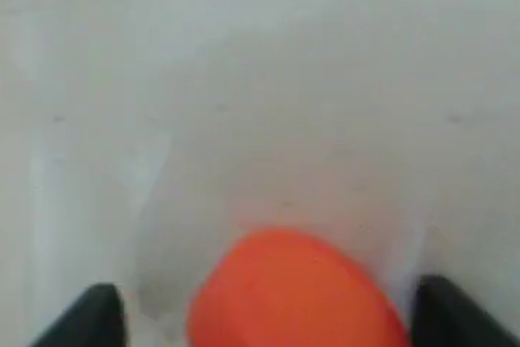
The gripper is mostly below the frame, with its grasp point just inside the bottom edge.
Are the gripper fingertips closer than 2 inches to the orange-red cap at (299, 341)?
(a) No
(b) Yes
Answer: (b) Yes
